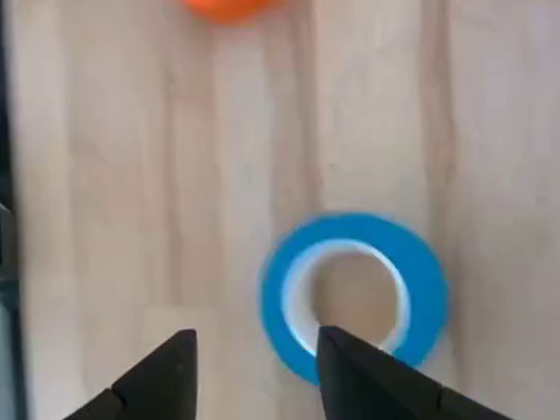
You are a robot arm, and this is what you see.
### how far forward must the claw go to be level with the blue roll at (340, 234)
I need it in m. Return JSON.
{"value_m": 0.058}

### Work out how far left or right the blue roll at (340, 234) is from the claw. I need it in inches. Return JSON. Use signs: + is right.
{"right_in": 1.3}

